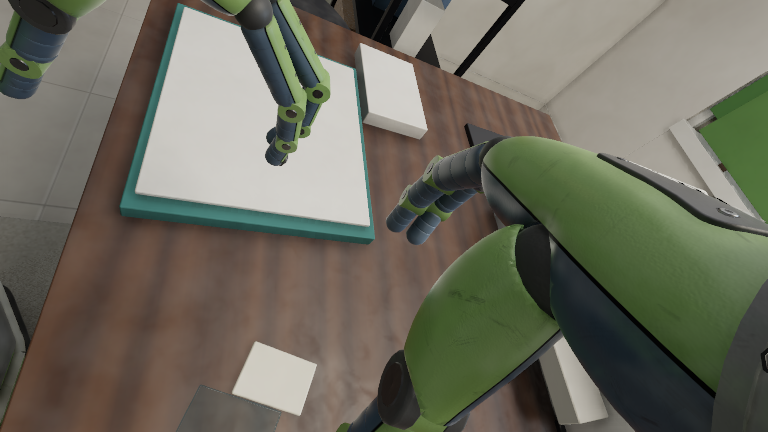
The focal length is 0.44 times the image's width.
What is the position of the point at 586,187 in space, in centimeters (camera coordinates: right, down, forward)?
(4.3, -0.6, 7.4)

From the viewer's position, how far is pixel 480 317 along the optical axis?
7.9 centimetres

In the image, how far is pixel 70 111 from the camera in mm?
1145

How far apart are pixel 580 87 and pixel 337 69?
106.04 inches

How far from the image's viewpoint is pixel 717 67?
6.371 ft

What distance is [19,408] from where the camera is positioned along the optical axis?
259 millimetres

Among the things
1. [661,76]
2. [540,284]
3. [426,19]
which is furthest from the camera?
[661,76]

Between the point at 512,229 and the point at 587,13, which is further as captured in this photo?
the point at 587,13

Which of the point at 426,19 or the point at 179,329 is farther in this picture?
the point at 426,19

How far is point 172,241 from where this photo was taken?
0.364m

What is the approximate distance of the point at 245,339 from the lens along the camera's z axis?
0.354 m

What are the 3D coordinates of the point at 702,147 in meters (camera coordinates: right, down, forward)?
(1.750, -0.376, 1.925)

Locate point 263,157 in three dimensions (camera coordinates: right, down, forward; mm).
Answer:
(-149, -72, 434)

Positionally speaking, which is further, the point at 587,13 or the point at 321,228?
the point at 587,13

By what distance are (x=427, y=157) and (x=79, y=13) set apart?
53.5cm

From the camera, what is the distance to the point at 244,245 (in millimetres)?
399

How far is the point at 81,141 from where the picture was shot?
111.7 centimetres

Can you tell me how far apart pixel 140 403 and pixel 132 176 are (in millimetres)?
213

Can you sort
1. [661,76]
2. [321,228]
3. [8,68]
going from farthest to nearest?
[661,76] → [321,228] → [8,68]

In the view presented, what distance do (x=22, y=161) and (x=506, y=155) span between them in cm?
142.1

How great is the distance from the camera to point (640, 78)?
7.506 ft

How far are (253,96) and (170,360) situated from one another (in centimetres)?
33.2

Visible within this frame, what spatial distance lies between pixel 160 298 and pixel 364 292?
21.9 centimetres
